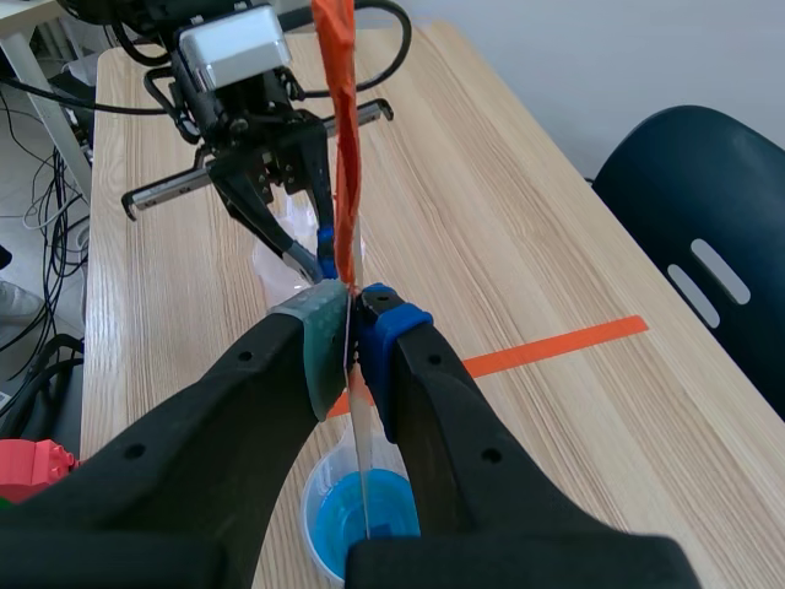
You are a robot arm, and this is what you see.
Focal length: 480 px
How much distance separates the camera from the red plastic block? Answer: approximately 334 millimeters
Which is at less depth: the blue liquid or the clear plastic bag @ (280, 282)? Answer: the blue liquid
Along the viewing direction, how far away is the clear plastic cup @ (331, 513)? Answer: approximately 354 millimeters
